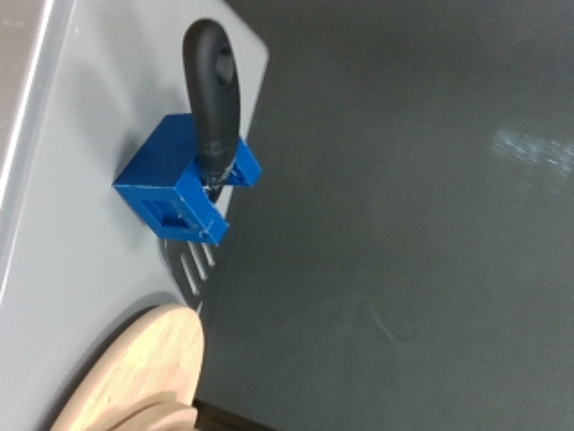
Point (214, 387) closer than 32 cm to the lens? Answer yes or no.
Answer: No
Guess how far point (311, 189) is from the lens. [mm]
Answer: Roughly 520 mm.
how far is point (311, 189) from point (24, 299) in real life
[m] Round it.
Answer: Estimated: 0.33 m.
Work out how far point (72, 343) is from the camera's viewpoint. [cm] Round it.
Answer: Roughly 26 cm.
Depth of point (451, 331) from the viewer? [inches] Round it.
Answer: Maybe 18 in.
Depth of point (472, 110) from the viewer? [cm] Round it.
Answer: The camera is 48 cm from point (472, 110).
